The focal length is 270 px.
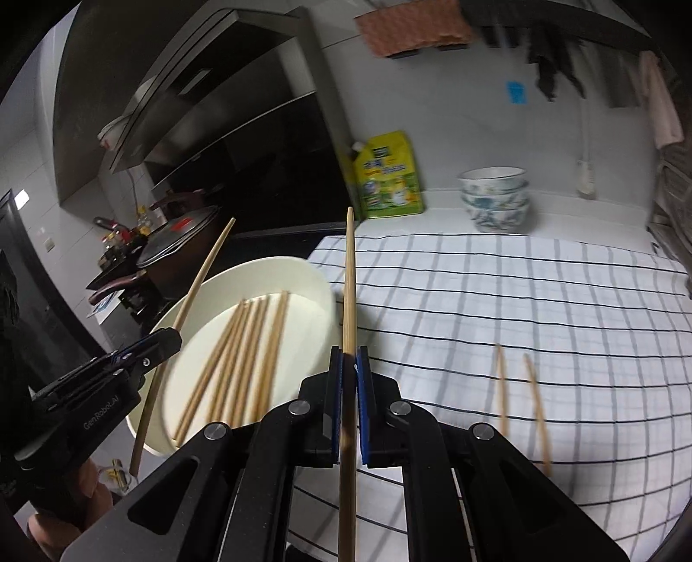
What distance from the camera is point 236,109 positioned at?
1.515 feet

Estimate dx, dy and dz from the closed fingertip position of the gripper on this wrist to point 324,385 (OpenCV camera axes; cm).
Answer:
(-1.0, -0.3, -3.5)

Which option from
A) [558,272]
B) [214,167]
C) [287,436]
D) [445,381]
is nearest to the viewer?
[287,436]

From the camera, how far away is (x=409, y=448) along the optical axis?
0.063 meters

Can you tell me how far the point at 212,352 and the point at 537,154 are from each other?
63.4 cm

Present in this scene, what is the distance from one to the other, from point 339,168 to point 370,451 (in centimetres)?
51.1

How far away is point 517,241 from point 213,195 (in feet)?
2.561

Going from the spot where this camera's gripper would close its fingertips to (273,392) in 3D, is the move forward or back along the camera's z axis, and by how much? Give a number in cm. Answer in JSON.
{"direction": "forward", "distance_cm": 12.3}

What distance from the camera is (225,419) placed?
23.7cm

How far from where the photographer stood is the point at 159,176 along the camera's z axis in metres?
0.748

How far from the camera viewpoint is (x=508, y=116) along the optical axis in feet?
1.084

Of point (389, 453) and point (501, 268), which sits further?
point (501, 268)

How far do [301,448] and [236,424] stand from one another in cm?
20.7

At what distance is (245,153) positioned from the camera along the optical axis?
542 mm

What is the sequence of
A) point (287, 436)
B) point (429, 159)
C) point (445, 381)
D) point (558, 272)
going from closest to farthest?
1. point (287, 436)
2. point (445, 381)
3. point (558, 272)
4. point (429, 159)

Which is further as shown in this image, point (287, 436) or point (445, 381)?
point (445, 381)

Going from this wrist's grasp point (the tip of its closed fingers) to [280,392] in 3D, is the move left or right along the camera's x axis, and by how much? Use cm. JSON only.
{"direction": "left", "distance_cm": 6.9}

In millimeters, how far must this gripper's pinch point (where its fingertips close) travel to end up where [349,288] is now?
51

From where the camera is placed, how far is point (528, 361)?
0.708ft

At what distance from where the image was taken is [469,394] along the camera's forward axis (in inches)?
8.49

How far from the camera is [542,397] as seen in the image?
183 mm

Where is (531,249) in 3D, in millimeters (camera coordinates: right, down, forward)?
(267, -66, 316)

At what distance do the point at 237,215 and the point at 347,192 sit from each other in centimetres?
37.4

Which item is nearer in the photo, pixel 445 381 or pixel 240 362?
pixel 445 381

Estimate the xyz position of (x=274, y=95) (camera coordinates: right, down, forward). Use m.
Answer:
(-0.148, -0.404, 0.412)

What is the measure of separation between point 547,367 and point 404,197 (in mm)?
420

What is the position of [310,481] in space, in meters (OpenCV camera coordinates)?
(-0.032, 0.163, 0.190)
